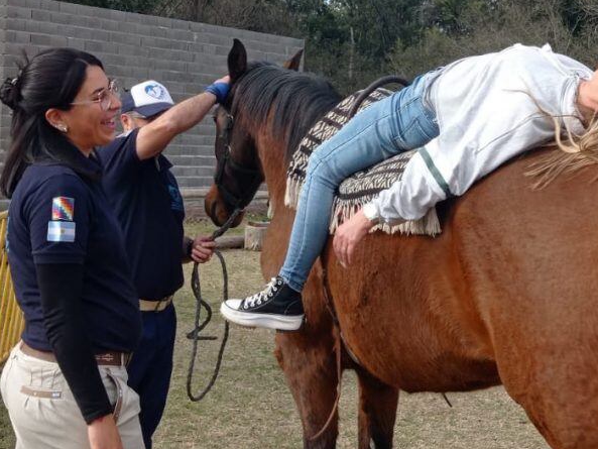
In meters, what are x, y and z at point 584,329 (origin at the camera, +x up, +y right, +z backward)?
(-0.25, 0.67, -2.24)

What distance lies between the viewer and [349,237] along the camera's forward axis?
2.92 m

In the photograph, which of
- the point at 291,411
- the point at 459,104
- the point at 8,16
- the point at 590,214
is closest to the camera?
the point at 590,214

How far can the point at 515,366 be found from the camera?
2399 mm

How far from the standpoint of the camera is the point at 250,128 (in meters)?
4.32

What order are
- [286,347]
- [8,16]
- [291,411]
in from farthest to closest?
[8,16] → [291,411] → [286,347]

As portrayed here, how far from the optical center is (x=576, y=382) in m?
2.25

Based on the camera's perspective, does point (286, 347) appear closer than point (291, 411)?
Yes

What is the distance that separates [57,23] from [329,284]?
16.3m

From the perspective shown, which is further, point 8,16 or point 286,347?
point 8,16

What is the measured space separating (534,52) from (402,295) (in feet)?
2.64

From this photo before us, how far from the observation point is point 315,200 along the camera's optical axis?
328 cm

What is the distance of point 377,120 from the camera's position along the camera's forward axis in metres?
3.21

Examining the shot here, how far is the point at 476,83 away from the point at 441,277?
1.87ft

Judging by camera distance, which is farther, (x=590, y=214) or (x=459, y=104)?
(x=459, y=104)

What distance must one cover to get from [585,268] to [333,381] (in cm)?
162

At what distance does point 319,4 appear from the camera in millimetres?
35911

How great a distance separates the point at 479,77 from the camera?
9.09 feet

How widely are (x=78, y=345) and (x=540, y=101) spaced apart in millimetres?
1377

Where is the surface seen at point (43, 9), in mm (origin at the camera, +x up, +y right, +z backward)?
(3948, -4681, -18341)

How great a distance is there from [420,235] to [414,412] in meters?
3.95

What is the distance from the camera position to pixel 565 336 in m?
2.27

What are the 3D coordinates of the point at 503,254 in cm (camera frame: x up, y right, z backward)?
(-8, 52, -245)
